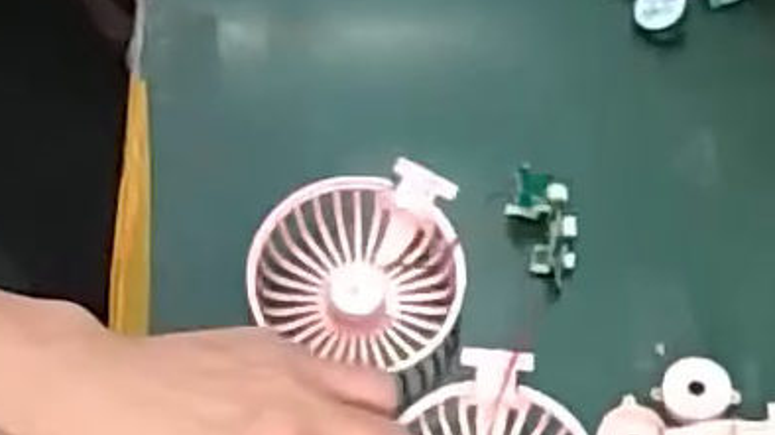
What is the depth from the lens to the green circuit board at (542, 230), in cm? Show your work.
Edges: (521, 165), (569, 278)
Real span across the view ≈ 5.5 cm
Span in pixels = √((569 − 521)² + (278 − 165)²) = 123 px
Focal length ≈ 1180 px
Distance from the camera = focal length × real span ÷ span in pixels = 1180 × 5.5 ÷ 123 = 52.8 cm
